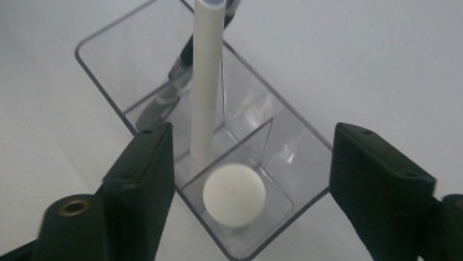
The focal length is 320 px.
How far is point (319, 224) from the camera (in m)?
0.219
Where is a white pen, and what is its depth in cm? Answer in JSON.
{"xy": [207, 75], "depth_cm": 14.7}
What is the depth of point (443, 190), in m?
0.227
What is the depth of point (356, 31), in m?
0.284
